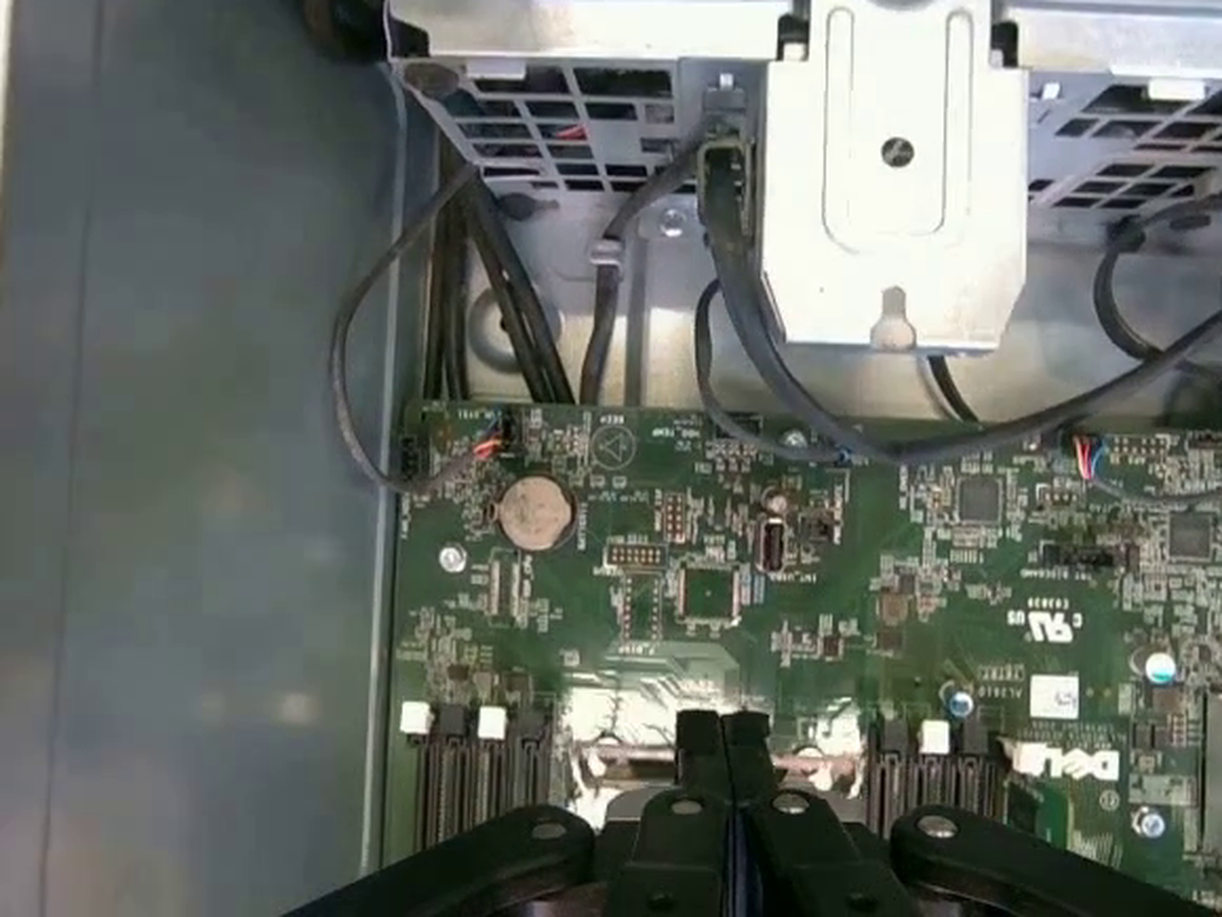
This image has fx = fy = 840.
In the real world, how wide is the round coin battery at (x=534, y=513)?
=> 2.0 centimeters
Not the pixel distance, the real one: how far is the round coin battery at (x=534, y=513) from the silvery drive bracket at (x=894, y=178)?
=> 12.9 centimeters
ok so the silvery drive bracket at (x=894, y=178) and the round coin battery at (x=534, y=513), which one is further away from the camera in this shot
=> the round coin battery
